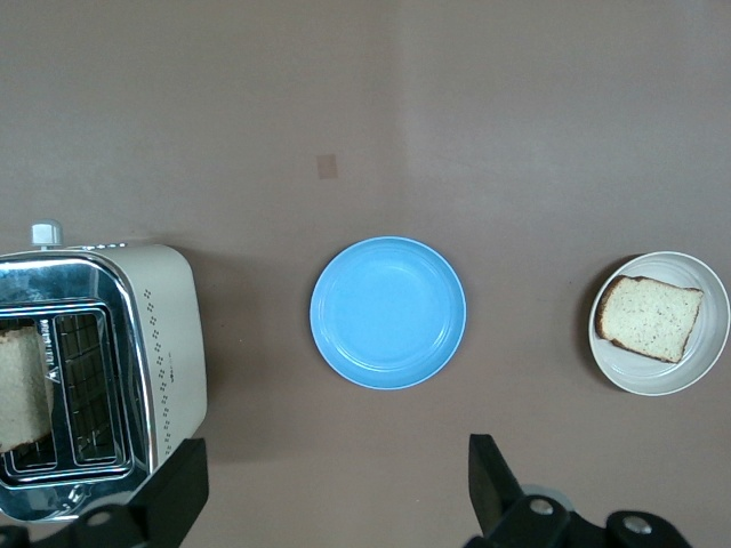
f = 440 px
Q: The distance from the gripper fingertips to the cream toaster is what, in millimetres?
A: The distance separating the cream toaster from the fingertips is 331 millimetres.
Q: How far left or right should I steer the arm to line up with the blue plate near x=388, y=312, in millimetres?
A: For the fingers to line up with the blue plate, the hand should shift 35 millimetres right.
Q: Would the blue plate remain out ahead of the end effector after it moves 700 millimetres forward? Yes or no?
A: no
